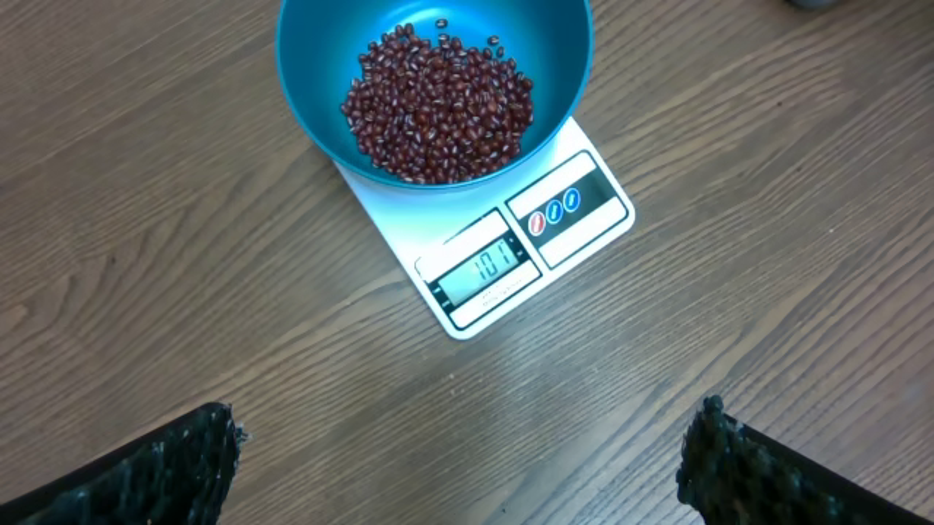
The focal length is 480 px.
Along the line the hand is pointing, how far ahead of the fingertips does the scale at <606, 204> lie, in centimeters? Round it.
24 cm

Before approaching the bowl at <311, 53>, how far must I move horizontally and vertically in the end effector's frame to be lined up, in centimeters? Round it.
9 cm left, then 6 cm up

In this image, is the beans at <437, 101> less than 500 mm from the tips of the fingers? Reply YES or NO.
YES

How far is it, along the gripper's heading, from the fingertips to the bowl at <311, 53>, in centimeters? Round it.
23 cm

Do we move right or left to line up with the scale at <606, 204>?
Right

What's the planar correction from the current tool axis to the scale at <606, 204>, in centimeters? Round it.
9 cm right, then 3 cm down

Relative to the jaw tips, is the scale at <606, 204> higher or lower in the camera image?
Higher

